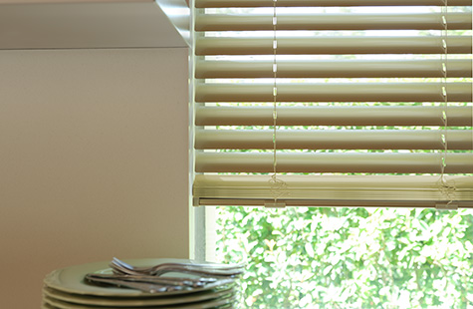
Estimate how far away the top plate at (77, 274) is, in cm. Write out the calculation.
Opposite edges: (43, 281), (198, 275)
Actual span ~ 21.3 cm
Span in the image = sqrt((198 - 43)**2 + (281 - 275)**2) = 155 px
Focal length ~ 1100 px
Distance = focal length * actual span / span in the image = 1100 * 21.3 / 155 = 151.2 cm
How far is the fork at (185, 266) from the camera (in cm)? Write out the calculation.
Opposite edges: (110, 265), (242, 272)
Actual span ~ 18.9 cm
Span in the image = sqrt((242 - 110)**2 + (272 - 265)**2) = 132 px
Distance = focal length * actual span / span in the image = 1100 * 18.9 / 132 = 157.5 cm
